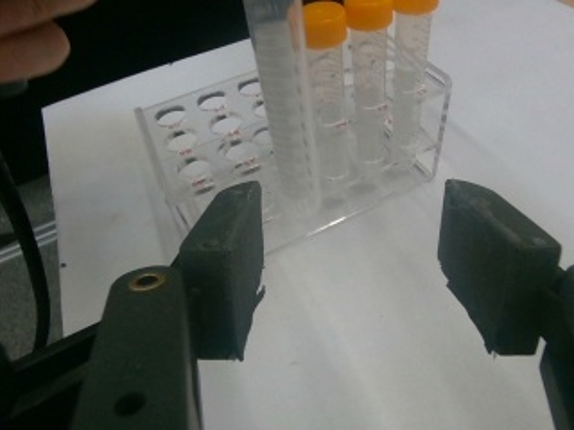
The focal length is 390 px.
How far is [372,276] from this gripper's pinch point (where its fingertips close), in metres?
0.107

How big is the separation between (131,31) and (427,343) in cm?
87.8

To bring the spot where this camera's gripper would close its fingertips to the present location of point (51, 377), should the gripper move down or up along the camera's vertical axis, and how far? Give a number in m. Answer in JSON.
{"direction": "down", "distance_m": 0.019}

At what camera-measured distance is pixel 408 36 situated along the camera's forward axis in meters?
0.178

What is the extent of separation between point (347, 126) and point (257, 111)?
0.165 feet

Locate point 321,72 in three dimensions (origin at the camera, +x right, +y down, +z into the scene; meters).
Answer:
(0.016, -0.063, 0.170)

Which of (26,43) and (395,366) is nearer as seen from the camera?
(26,43)

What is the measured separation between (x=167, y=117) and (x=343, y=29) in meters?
0.112

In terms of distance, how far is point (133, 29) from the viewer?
831 millimetres

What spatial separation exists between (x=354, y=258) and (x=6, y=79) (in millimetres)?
176

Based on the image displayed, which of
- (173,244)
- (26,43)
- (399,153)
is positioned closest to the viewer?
(26,43)

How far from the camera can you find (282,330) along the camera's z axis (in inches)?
7.92

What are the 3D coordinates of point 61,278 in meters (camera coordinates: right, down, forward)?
(-0.137, 0.039, 0.251)

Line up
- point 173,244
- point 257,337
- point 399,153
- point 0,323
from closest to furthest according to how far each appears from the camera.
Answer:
point 257,337
point 399,153
point 173,244
point 0,323

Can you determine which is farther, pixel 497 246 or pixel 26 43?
pixel 26 43

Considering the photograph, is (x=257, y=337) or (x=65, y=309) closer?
(x=257, y=337)

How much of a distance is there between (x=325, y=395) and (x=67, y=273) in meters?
0.176

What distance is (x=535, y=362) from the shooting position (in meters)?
0.167

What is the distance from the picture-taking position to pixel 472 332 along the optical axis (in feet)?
0.595

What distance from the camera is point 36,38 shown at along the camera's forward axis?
0.156 metres

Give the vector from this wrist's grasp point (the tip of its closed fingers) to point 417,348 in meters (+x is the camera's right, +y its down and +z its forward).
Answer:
(0.043, 0.056, 0.071)

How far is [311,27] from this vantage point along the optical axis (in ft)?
0.501

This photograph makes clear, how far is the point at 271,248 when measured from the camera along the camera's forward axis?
232 millimetres

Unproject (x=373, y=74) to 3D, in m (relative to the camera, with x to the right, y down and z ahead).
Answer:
(0.042, -0.067, 0.183)

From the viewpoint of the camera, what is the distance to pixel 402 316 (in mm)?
193

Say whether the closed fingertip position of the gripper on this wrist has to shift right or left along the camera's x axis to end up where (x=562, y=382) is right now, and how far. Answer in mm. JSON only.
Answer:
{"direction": "right", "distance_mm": 29}

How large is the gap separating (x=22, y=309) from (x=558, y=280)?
4.379ft
